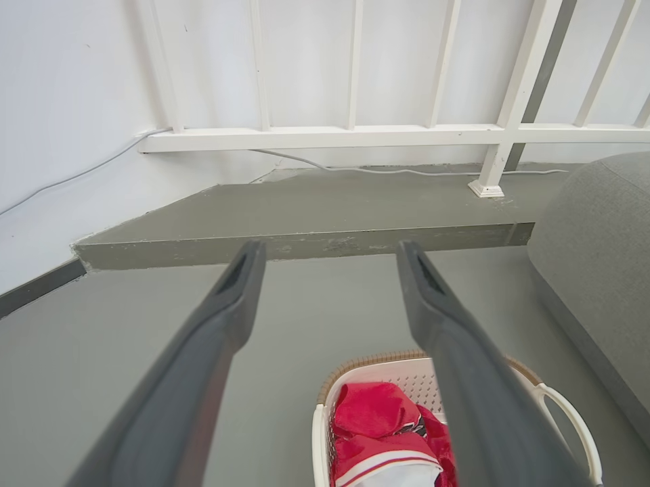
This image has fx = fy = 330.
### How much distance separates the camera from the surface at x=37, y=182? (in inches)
23.2 in, roughly.

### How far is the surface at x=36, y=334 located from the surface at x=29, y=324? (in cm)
Roughly 3.6 cm.

